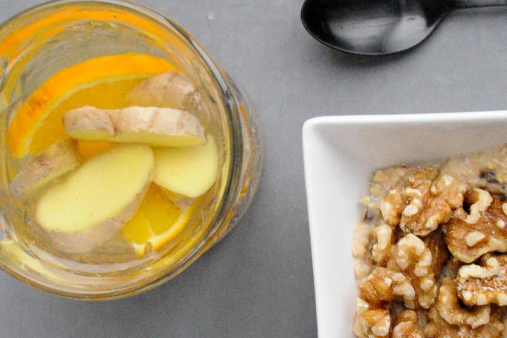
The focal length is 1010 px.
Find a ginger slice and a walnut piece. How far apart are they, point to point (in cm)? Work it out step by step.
Ginger slice: at (136, 125), depth ≈ 26.0 cm
Walnut piece: at (500, 281), depth ≈ 27.9 cm
Gap in the image plane ≈ 10.4 cm
Depth gap = 27.9 − 26.0 = 1.9 cm
Straight-line distance = √(gap in the image plane² + depth gap²) = √(10.4² + 1.9²) = 10.6 cm
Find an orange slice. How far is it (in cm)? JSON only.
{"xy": [77, 94], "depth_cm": 27.0}
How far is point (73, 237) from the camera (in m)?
0.273
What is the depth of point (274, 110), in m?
0.315
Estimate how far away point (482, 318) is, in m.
0.281
